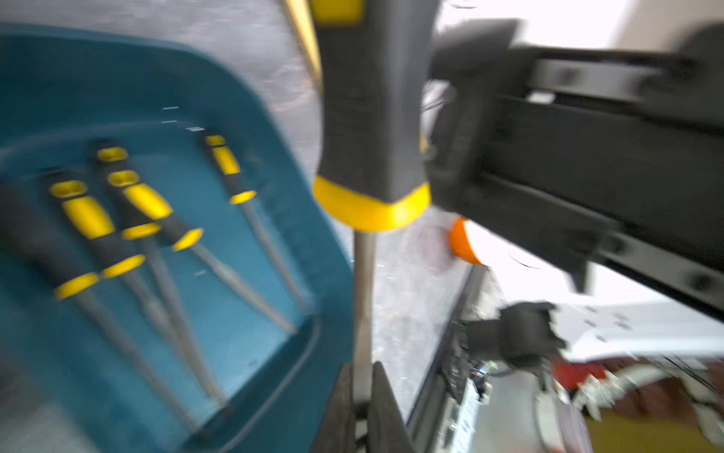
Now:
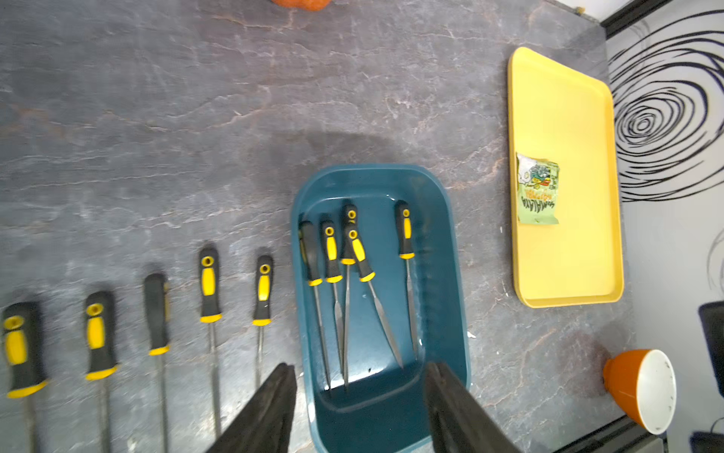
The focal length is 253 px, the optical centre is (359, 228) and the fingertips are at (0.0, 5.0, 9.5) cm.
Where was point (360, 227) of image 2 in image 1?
[141, 168]
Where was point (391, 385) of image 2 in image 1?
[291, 361]
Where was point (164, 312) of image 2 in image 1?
out of view
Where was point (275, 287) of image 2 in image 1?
out of view
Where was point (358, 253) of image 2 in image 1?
[153, 206]
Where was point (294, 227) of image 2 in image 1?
out of view
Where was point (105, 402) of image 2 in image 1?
out of view
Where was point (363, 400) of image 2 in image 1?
[260, 405]
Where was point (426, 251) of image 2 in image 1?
[265, 183]
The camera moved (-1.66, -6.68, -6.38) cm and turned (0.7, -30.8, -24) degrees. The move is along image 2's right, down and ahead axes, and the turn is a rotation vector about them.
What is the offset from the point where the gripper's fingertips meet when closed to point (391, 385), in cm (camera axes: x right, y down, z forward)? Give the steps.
In image 1: (291, 361)
Lens distortion: small, but non-square pixels can throw off triangulation
Estimated depth ~ 28.9 cm
Right of the camera ~ 3.6 cm
Down from the camera ~ 16.8 cm
Offset = (right, down, depth) - fingertips = (3.6, 16.8, 28.9) - (0.0, 5.0, 9.5) = (3.6, 11.8, 19.4) cm
Between the fingers? no
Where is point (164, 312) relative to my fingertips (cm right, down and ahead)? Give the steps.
In image 1: out of view, so can't triangulate
Estimated depth ~ 21.1 cm
Right of the camera ~ -16.3 cm
Down from the camera ~ 6.5 cm
Offset = (right, down, depth) - fingertips = (-16.3, 6.5, 21.1) - (0.0, 5.0, 9.5) = (-16.3, 1.5, 11.6) cm
Between the fingers? no
